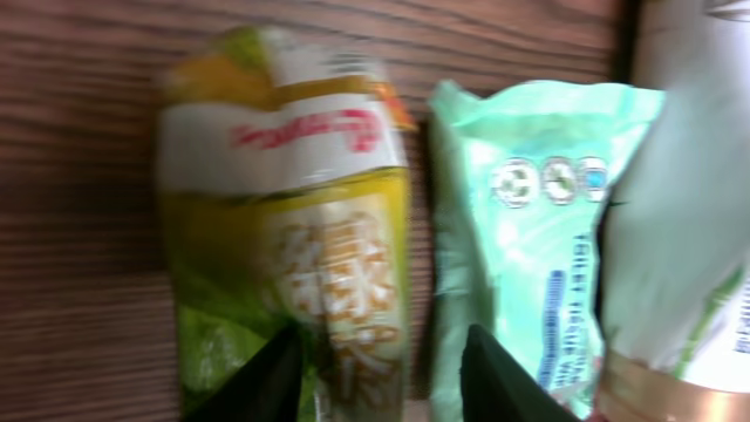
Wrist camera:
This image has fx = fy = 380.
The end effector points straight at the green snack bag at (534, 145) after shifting 4.6cm right and 4.1cm up.
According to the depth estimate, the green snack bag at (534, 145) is 10.9cm from the camera.
